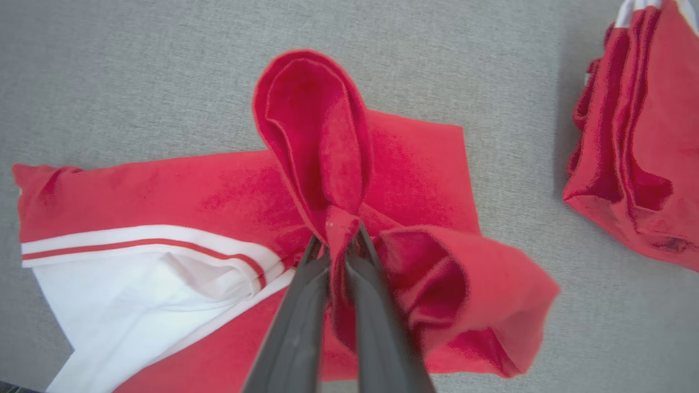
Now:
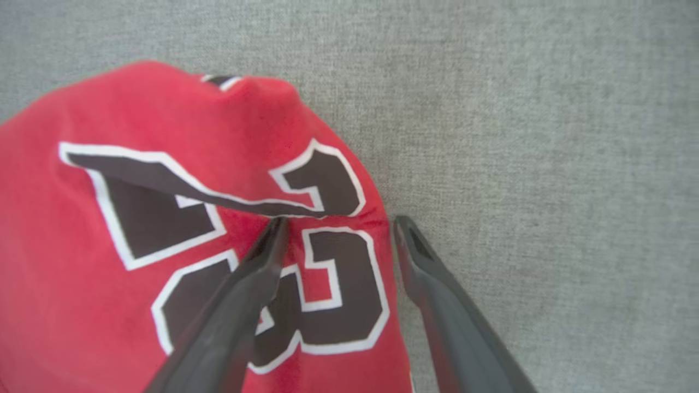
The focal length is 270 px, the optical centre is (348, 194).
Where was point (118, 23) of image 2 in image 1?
[199, 102]
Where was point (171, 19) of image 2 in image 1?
[240, 112]
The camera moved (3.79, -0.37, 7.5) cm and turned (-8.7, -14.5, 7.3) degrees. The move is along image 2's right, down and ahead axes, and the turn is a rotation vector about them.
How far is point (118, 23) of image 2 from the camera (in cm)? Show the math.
Same point in image 1: (199, 102)
Lens distortion: too large to triangulate
Depth ≈ 11.1 cm
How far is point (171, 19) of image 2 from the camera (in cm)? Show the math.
Same point in image 1: (240, 112)
Lens distortion: small
Without the rotation = (240, 112) rotated by (8.7, 14.5, -7.3) degrees = (298, 83)
Shift in x = 298 − 171 = 127 px
Pixels from centre = 298 − 348 = -50 px
Depth = (focal length × move right − pixels from centre × move ahead) ÷ shift = (270 × 3.79 − (-50) × 7.5) ÷ 127 = (1023.3 − (-375)) ÷ 127 = 1398.3 ÷ 127 = 11.0 cm
